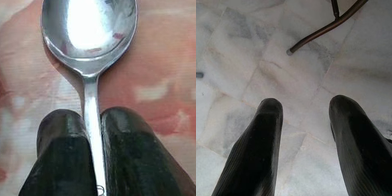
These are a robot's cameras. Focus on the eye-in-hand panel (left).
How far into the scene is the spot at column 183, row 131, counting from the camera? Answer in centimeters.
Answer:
I'd say 11.0 centimeters.
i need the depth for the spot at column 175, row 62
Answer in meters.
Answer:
The spot at column 175, row 62 sits about 0.127 meters away.
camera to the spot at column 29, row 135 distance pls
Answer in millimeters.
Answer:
Maybe 102 millimeters.
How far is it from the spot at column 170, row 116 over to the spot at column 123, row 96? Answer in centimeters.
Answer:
The distance is about 2.0 centimeters.
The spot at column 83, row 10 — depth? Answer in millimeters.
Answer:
I'd estimate 122 millimeters.
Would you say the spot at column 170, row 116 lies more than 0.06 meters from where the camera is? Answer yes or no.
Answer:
Yes
